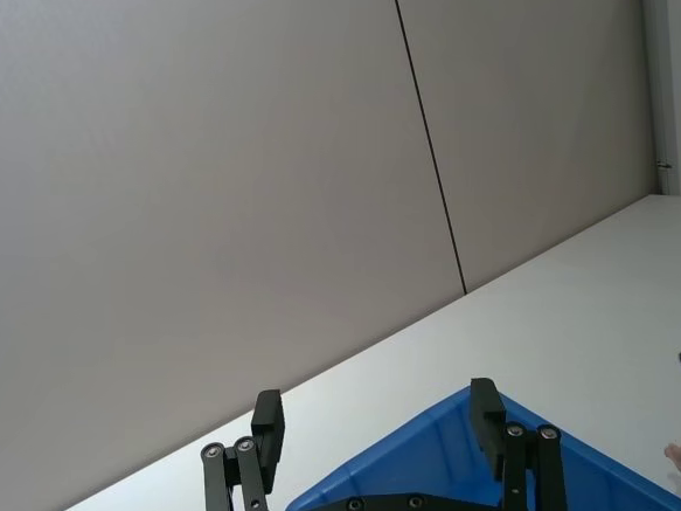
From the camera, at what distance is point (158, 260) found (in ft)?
1.52

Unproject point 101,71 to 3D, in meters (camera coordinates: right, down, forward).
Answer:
(-0.222, -0.171, 0.426)

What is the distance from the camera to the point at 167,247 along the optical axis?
18.42 inches

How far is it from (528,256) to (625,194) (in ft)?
0.72

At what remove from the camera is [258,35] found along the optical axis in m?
0.47

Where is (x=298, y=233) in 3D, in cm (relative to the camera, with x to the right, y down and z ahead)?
(-4.8, -2.6, 52.7)

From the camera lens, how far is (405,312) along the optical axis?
0.61m

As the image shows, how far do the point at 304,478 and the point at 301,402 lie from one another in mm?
104

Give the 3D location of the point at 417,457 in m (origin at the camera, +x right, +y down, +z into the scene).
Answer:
(0.055, 0.144, 0.330)

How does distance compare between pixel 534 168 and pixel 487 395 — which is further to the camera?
pixel 534 168

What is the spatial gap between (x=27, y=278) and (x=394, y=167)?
15.72 inches

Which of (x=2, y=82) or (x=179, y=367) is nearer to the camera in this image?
(x=2, y=82)

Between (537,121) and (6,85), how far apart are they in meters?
0.62

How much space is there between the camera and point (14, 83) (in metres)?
0.40

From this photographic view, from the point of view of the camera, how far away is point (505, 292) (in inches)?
24.14

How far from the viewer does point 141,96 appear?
442 mm

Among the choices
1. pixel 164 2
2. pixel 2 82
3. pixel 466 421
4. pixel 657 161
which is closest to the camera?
pixel 466 421

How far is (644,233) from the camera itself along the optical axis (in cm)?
64.4

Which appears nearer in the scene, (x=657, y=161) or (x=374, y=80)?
(x=374, y=80)

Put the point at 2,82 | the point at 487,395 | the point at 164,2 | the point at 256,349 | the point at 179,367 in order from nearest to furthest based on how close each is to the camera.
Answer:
the point at 487,395, the point at 2,82, the point at 164,2, the point at 179,367, the point at 256,349

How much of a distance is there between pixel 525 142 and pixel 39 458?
680mm

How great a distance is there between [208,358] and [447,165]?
0.37 metres

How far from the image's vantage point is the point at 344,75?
518 mm
